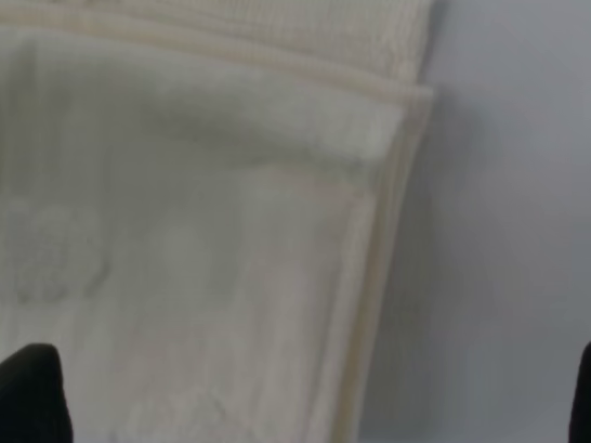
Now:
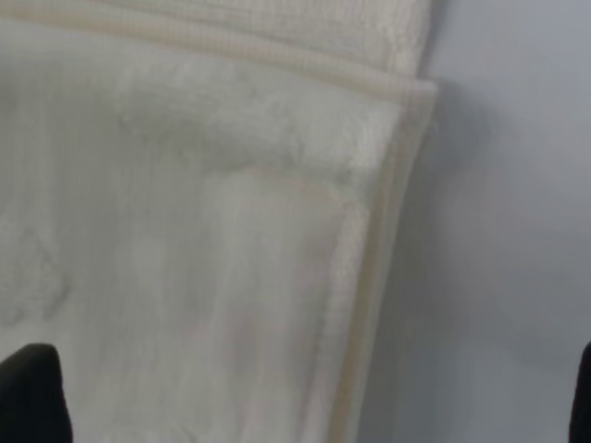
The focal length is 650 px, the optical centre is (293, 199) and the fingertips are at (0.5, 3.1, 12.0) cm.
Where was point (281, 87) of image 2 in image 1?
[300, 90]
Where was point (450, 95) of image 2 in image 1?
[447, 99]
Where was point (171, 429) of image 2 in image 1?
[197, 395]
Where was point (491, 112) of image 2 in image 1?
[483, 113]
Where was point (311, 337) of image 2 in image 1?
[323, 311]
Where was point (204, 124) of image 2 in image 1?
[234, 122]
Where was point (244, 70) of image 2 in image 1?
[268, 76]
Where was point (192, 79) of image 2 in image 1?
[224, 84]
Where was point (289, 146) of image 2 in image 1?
[307, 142]
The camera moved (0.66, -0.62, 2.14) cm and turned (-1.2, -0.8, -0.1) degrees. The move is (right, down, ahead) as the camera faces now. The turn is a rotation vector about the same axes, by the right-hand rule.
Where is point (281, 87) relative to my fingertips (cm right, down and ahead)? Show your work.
Match in image 1: (300, 90)
Lens distortion: small
Without the rotation = (300, 90) rotated by (1.2, 0.8, 0.1) degrees = (309, 76)
Shift in x = 309 - 281 = 28 px
Pixels from centre = 309 - 293 = 16 px
Depth = (focal length * move right - pixels from centre * move ahead) / shift = (650 * 0.66 - 16 * 2.14) / 28 = (429 - 34.24) / 28 = 394.76 / 28 = 14.1 cm
Right of the camera = (x - centre x) * depth / focal length = (281 - 293) * 14.1 / 650 = -0.3 cm
Down from the camera = (y - centre y) * depth / focal length = (87 - 199) * 14.1 / 650 = -2.4 cm
Offset = (right, down, depth) - fingertips = (-0.3, -2.4, 14.1) - (0.5, 3.1, 12.0) = (-0.8, -5.5, 2.1) cm
Would closing now pinch that exact spot? no
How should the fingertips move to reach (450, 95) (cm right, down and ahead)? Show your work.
Match in image 1: (447, 99)
Lens distortion: small, but there's too little parallax to triangulate reliably
Depth ≈ 14.5 cm
Right of the camera = (x - centre x) * depth / focal length = (450 - 293) * 14.5 / 650 = 3.5 cm
Down from the camera = (y - centre y) * depth / focal length = (95 - 199) * 14.5 / 650 = -2.3 cm
Offset = (right, down, depth) - fingertips = (3.5, -2.3, 14.5) - (0.5, 3.1, 12.0) = (3.0, -5.4, 2.5) cm
Would closing now pinch that exact spot? no
